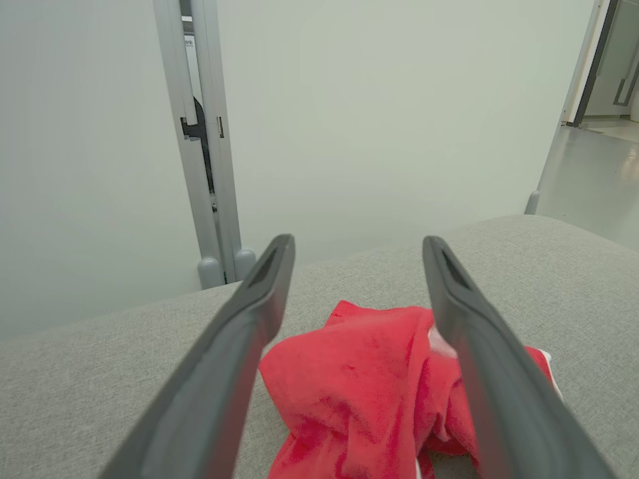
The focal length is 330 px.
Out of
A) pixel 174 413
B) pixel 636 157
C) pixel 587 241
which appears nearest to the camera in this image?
pixel 174 413

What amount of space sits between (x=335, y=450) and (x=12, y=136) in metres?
0.564

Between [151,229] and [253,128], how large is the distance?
247mm

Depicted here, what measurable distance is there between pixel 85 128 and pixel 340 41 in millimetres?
424

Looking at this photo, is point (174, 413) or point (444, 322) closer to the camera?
point (174, 413)

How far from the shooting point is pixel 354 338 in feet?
0.586

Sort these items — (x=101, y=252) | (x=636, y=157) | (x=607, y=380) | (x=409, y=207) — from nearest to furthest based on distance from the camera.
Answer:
(x=607, y=380), (x=101, y=252), (x=409, y=207), (x=636, y=157)

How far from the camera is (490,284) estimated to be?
36.2cm

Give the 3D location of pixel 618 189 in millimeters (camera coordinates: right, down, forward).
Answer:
(2143, -355, 2092)

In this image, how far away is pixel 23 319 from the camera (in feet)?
1.832

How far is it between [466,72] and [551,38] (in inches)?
11.61

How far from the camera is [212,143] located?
555mm

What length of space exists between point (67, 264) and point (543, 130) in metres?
1.177

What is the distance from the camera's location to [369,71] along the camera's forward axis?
1.969ft

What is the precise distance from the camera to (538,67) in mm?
766

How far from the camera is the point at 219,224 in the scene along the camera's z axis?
0.628m

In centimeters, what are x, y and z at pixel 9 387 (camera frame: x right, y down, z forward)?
(-23.2, 11.1, 25.2)

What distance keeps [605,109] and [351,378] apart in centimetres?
521.6

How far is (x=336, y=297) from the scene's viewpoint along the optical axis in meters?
0.343

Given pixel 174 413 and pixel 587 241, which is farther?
pixel 587 241

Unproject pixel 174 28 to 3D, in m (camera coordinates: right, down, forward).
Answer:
(-0.206, -0.301, 0.461)

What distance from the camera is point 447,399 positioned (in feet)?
0.440

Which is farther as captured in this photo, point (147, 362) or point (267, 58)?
point (267, 58)
